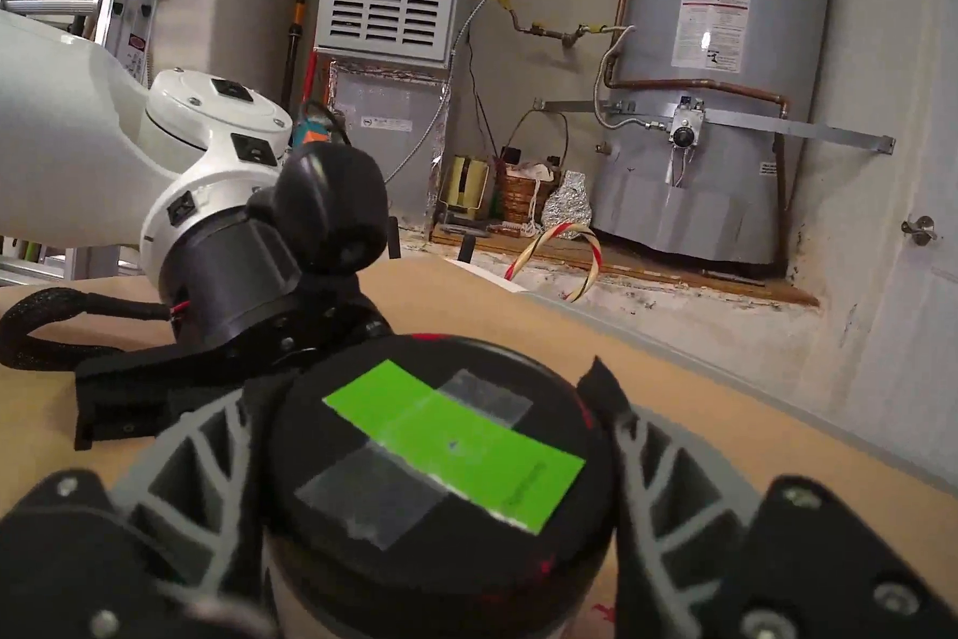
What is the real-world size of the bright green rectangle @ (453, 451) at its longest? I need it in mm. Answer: 47
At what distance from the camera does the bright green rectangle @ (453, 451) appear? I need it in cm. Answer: 9.4
